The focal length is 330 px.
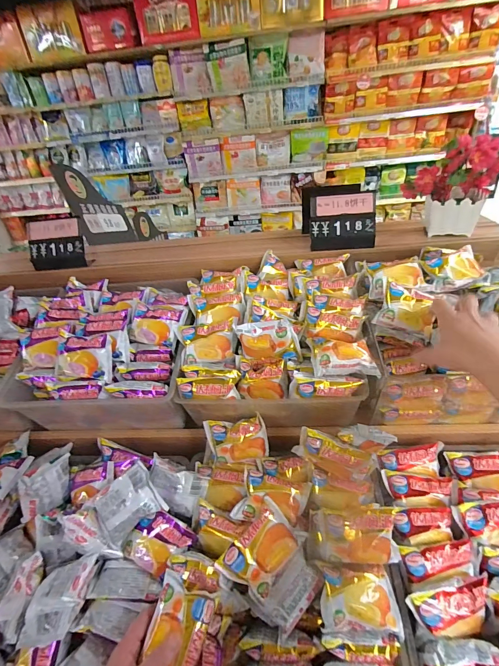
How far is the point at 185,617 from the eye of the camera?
37.2 centimetres

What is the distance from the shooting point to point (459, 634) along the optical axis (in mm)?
379

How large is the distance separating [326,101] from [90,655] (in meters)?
2.990

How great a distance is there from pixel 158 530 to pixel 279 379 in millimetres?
272

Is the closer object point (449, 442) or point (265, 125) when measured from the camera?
point (449, 442)

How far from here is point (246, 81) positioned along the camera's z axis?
237.0 cm

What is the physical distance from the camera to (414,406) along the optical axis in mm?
520

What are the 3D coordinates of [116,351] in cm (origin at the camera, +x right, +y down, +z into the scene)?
(-21.9, 3.0, 54.5)

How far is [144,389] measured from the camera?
50.6 centimetres

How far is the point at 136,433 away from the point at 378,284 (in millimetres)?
483

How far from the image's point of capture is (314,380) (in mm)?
470

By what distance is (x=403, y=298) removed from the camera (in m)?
0.507

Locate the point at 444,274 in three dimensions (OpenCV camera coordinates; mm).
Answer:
(313, -95, 531)

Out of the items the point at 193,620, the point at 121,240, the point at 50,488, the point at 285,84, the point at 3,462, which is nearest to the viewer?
the point at 193,620

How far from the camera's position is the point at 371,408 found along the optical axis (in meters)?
0.527

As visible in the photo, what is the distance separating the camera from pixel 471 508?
0.446 meters

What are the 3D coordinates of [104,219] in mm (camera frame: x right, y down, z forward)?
(-416, -328, 952)

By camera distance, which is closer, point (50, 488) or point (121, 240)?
point (50, 488)

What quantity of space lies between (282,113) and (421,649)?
289.3cm

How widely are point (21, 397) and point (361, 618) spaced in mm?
599

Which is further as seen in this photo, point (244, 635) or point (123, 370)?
point (123, 370)

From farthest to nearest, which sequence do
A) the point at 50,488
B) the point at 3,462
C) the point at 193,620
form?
the point at 3,462, the point at 50,488, the point at 193,620

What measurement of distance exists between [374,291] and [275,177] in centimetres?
245.6
